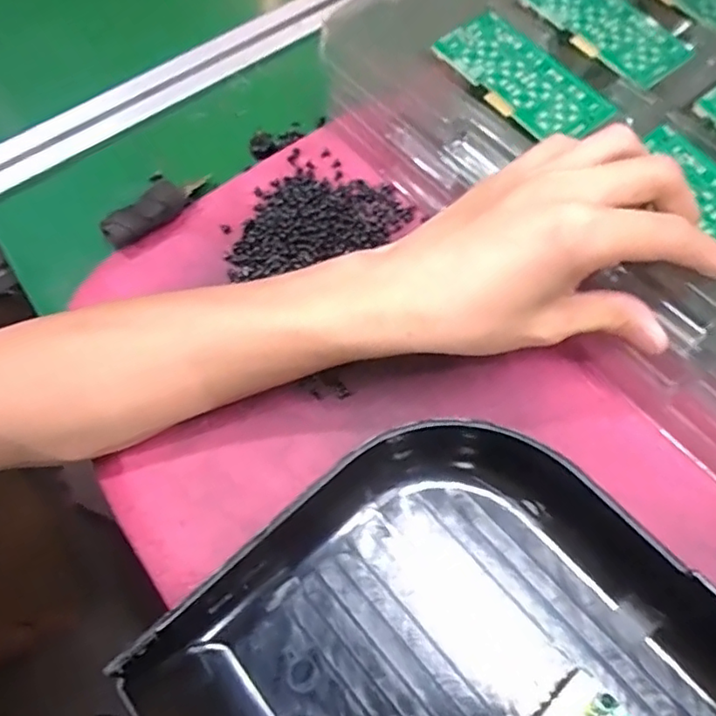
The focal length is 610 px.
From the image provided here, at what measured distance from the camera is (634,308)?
26.6 centimetres

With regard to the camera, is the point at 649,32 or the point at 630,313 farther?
the point at 649,32

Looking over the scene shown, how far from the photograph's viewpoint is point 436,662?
0.861 feet

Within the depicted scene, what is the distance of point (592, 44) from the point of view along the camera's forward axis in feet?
1.091

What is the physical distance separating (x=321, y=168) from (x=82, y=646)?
78.7 centimetres

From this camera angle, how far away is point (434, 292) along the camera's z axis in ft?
0.800

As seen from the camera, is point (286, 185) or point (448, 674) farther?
point (286, 185)

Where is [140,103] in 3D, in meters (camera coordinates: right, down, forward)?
(-0.154, -0.180, 0.415)

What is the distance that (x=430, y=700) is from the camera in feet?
0.841

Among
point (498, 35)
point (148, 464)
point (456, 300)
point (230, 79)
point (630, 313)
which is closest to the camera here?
point (456, 300)

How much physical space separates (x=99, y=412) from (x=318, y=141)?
218 millimetres

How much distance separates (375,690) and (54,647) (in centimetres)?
76.1

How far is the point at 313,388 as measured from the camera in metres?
0.314

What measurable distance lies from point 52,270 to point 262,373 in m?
0.274

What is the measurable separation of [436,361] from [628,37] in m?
0.213

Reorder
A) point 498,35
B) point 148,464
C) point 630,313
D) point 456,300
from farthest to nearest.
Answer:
point 498,35, point 148,464, point 630,313, point 456,300

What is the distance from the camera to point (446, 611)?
272mm

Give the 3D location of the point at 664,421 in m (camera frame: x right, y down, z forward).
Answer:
(0.150, 0.030, 0.309)

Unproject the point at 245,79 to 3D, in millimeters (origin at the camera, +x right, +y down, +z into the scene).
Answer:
(-78, -194, 410)

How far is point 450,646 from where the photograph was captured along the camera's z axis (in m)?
0.266

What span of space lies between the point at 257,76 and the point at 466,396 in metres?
0.270

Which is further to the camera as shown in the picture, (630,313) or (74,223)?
(74,223)

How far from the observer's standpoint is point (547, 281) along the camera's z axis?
0.235m
